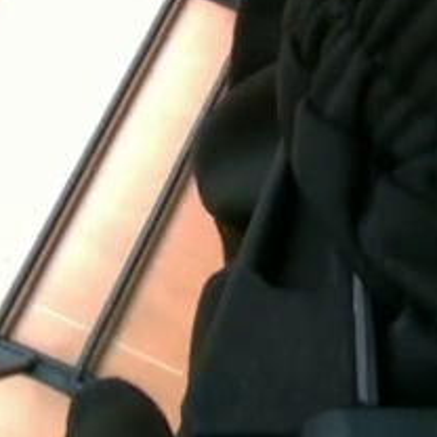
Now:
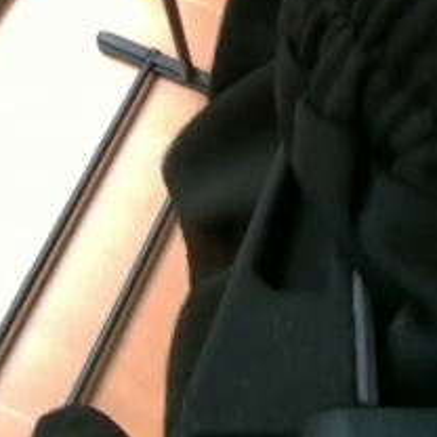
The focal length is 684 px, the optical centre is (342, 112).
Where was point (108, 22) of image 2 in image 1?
out of view
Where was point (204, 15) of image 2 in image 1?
out of view
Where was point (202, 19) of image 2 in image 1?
out of view
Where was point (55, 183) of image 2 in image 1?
[91, 98]
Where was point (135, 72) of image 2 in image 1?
out of view
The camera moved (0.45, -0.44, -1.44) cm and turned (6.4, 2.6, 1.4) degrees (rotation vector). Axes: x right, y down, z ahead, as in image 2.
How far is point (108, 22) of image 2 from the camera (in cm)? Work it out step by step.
Match in image 1: out of view, so can't triangulate
Estimated depth: about 146.9 cm
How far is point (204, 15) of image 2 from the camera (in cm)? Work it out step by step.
Match in image 1: out of view, so can't triangulate
Estimated depth: about 149.2 cm
